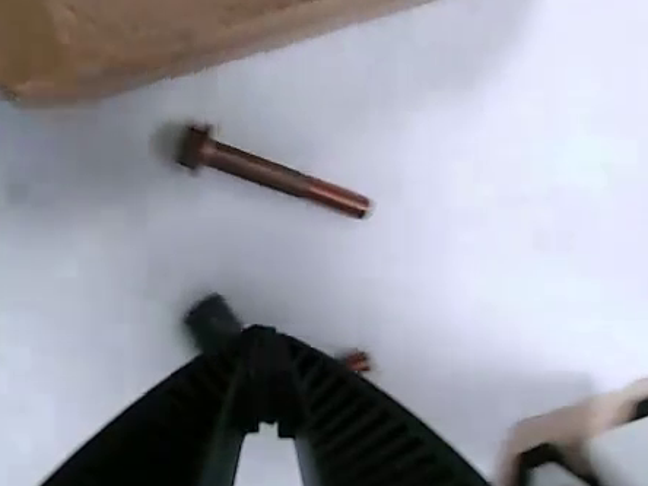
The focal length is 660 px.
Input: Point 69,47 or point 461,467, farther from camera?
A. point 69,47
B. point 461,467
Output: A
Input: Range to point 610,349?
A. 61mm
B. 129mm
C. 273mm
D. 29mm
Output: C
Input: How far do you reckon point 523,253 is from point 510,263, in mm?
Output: 7mm
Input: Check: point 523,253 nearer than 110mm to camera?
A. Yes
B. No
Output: B
